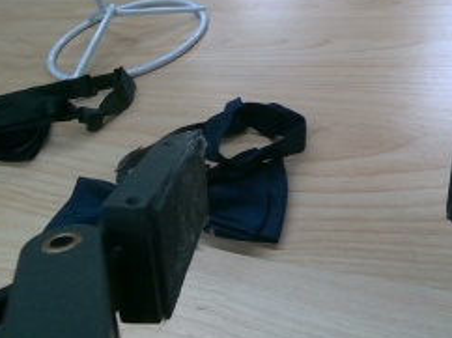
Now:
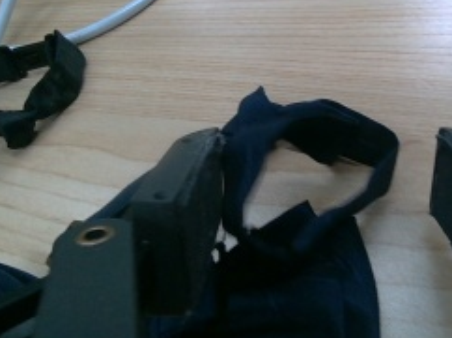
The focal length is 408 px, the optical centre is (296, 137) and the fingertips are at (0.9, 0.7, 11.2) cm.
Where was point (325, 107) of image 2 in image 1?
[273, 107]
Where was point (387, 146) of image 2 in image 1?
[297, 123]
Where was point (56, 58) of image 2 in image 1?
[121, 82]
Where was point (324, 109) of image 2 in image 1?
[271, 108]
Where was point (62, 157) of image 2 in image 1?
[119, 136]
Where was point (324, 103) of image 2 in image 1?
[272, 105]
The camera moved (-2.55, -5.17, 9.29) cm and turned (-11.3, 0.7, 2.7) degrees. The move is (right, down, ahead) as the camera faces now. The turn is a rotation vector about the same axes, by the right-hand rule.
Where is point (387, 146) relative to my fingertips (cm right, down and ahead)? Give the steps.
In image 1: (297, 123)
Lens distortion: small
With the camera's turn undone = (297, 123) rotated by (11.3, -0.7, -2.7) degrees = (289, 41)
Shift in y = 41 - 146 = -105 px
Pixels from centre = 41 - 137 = -96 px
Depth = (focal length × move down - pixels from centre × move ahead) / shift = (408 × (-5.17) - (-96) × 9.29) / (-105) = (-2109.36 - (-891.84)) / (-105) = -1217.52 / (-105) = 11.6 cm
Right of the camera = (x - centre x) × depth / focal length = (387 - 296) × 11.6 / 408 = 2.6 cm
Down from the camera = (y - centre y) × depth / focal length = (146 - 137) × 11.6 / 408 = 0.3 cm
Offset = (right, down, depth) - fingertips = (2.6, 0.3, 11.6) - (0.9, 0.7, 11.2) = (1.7, -0.4, 0.4) cm
Between the fingers? yes
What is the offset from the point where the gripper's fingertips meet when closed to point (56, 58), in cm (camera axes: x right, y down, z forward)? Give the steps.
In image 1: (121, 82)
Lens distortion: small
With the camera's turn undone = (121, 82) rotated by (11.3, -0.7, -2.7) degrees = (102, 5)
Shift in y = 5 - 58 = -53 px
Pixels from centre = 5 - 137 = -132 px
Depth = (focal length × move down - pixels from centre × move ahead) / shift = (408 × (-5.17) - (-132) × 9.29) / (-53) = (-2109.36 - (-1226.28)) / (-53) = -883.08 / (-53) = 16.7 cm
Right of the camera = (x - centre x) × depth / focal length = (56 - 296) × 16.7 / 408 = -9.8 cm
Down from the camera = (y - centre y) × depth / focal length = (58 - 137) × 16.7 / 408 = -3.2 cm
Offset = (right, down, depth) - fingertips = (-9.8, -3.2, 16.7) - (0.9, 0.7, 11.2) = (-10.7, -3.9, 5.5) cm
Between the fingers? no
